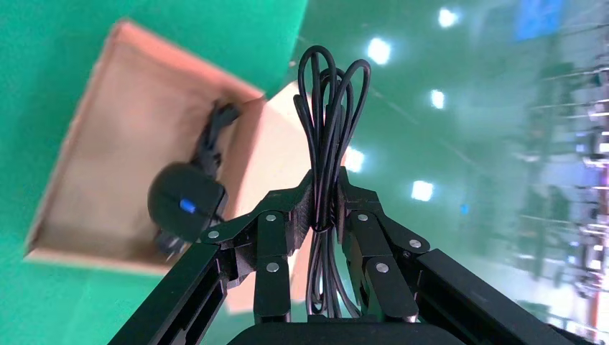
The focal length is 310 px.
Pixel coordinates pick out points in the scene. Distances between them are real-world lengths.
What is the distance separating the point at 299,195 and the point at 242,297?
1.209ft

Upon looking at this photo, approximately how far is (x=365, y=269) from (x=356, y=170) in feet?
1.736

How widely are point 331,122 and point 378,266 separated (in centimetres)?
7.0

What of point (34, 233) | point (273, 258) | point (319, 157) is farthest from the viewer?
point (34, 233)

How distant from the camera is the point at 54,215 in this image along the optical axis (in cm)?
31.1

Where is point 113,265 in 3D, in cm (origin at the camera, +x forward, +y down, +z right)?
(31.5, 9.1, -19.5)

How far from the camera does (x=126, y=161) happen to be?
351 millimetres

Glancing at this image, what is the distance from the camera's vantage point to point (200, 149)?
39.5 cm

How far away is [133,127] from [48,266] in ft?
0.540

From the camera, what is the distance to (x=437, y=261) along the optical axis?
9.3cm

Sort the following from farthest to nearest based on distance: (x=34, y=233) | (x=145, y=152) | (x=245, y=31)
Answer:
(x=245, y=31) → (x=145, y=152) → (x=34, y=233)

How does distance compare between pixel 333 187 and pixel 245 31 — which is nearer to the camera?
pixel 333 187

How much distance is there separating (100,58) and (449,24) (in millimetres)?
841

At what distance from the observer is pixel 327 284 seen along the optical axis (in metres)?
0.142

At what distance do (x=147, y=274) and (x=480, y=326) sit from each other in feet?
1.247

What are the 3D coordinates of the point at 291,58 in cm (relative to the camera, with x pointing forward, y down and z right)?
(49.2, -18.5, -2.3)

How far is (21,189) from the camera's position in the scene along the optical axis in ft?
0.975

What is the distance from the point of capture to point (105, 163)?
338 millimetres

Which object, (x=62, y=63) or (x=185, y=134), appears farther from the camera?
(x=185, y=134)

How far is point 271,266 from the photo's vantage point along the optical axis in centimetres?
8.8

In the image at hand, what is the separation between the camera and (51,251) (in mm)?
300

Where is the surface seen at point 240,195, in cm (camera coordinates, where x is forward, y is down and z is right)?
(39.3, 2.5, -8.3)

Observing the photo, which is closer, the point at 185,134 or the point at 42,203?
the point at 42,203
